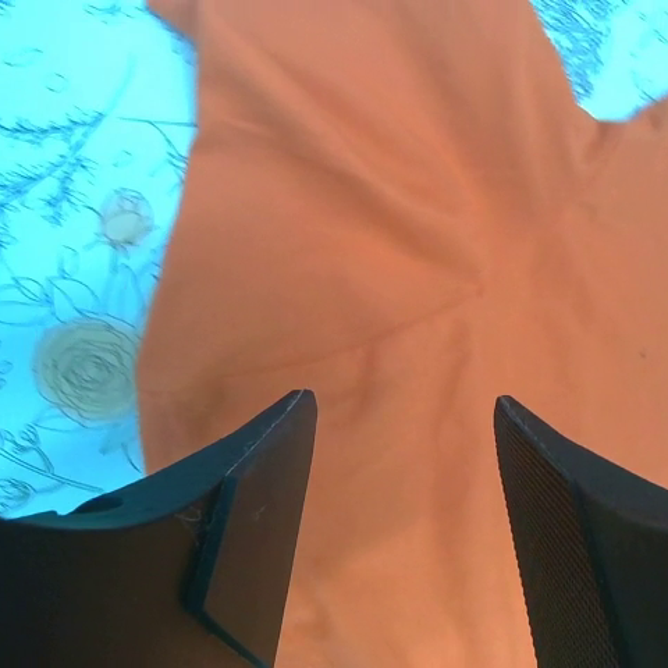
Prompt: How far ahead along the tool axis is the fabric at x=414, y=240 from the TCP?
[A] 8.3 centimetres
[B] 2.4 centimetres
[C] 4.5 centimetres
Response: A

Prompt: Work out how far left or right the floral cloth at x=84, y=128 is from the claw.
[A] 10.8 centimetres left
[B] 10.8 centimetres right
Response: A

